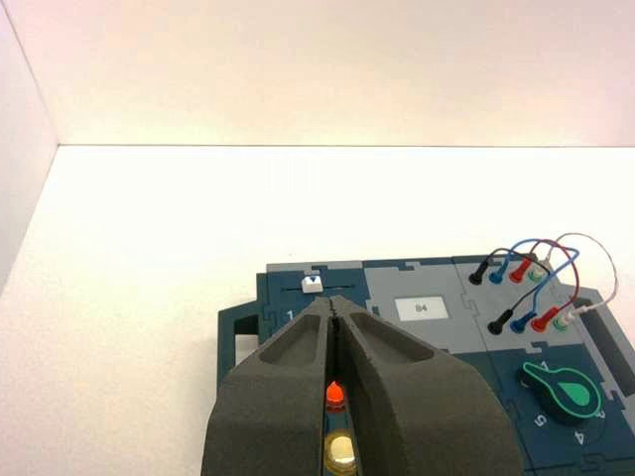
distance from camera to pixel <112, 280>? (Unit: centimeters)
50.2 centimeters
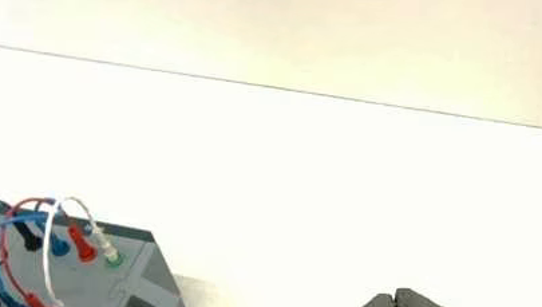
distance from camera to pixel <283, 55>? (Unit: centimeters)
66.7 centimeters
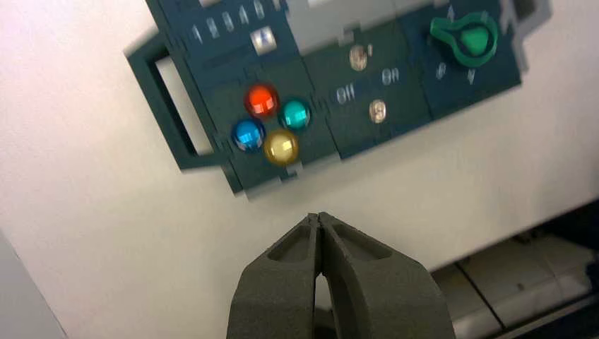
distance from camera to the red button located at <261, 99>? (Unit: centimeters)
27.5 centimeters
